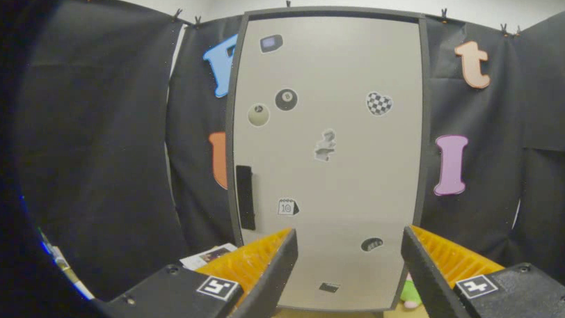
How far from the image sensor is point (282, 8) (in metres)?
0.395

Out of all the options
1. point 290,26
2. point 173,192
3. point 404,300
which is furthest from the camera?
point 173,192

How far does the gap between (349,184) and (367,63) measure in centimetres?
27.7

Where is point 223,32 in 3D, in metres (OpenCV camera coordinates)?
(-0.388, -0.781, 1.038)

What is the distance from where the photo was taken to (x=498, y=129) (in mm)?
652

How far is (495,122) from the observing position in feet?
2.153

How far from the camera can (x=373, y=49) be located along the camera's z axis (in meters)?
0.367

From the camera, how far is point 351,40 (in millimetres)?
376

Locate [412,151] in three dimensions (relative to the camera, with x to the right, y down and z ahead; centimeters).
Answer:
(24.8, -1.4, 37.8)

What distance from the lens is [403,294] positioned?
56.0 cm

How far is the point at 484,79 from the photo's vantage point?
0.637m

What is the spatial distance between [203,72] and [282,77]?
880 mm

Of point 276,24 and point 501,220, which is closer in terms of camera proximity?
point 276,24

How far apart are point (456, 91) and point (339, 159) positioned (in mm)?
775

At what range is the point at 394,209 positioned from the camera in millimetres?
404

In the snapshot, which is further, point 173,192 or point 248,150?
point 173,192

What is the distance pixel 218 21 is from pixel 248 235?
1265 mm

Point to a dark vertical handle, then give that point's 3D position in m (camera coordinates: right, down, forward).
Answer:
(245,197), at (-0.082, 0.092, 0.467)

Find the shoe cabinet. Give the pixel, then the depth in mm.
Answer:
[326, 161], 422 mm
